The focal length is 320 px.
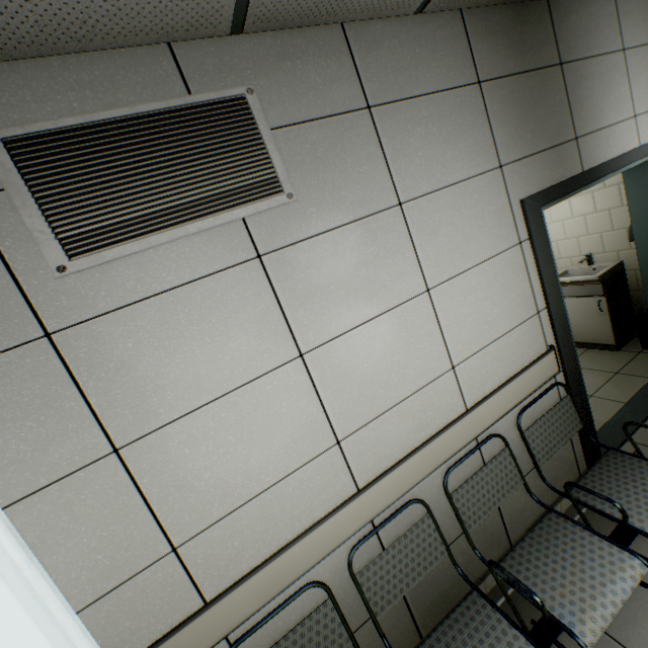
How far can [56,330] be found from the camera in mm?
1146

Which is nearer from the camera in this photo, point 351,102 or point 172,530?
point 172,530

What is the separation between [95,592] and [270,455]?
790 millimetres

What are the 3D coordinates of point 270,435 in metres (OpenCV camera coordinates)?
(-0.24, 0.51, 1.47)

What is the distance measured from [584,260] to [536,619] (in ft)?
12.4

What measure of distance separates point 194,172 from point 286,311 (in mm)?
670

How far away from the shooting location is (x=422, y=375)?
1812 millimetres

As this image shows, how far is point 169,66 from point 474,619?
2786 millimetres

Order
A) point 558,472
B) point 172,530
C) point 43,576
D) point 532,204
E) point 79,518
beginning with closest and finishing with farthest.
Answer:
1. point 43,576
2. point 79,518
3. point 172,530
4. point 532,204
5. point 558,472

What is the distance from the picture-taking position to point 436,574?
191cm

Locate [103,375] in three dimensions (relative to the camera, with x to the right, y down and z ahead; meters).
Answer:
(-0.82, 0.19, 1.21)

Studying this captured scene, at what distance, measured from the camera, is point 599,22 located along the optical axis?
2334 mm

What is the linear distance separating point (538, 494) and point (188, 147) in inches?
116

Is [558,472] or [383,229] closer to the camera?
[383,229]

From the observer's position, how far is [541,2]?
6.82 feet

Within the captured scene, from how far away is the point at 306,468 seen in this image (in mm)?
1551

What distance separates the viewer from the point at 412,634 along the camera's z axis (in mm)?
1854

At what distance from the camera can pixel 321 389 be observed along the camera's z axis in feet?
5.14

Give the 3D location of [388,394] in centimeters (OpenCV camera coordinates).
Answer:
(34, 37, 172)

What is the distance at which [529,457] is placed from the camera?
221cm

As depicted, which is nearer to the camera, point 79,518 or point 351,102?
point 79,518

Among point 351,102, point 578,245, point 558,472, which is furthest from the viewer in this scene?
point 578,245

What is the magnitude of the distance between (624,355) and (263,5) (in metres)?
4.72
